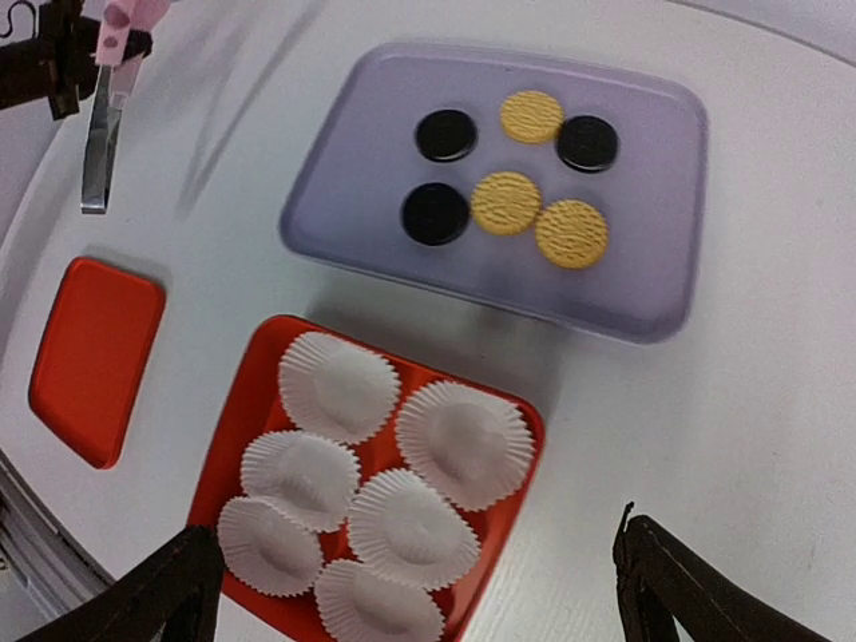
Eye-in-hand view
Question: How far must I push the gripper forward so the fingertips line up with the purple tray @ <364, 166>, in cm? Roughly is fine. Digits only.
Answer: 31

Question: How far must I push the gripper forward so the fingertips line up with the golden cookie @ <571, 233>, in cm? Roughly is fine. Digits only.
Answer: 22

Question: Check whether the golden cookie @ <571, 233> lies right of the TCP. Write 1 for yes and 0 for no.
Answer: 1

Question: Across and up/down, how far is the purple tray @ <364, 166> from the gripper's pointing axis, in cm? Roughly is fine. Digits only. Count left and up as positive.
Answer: 4, 4

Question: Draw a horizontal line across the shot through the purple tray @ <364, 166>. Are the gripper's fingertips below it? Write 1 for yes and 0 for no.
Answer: 1

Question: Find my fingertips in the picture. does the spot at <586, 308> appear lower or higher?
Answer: higher

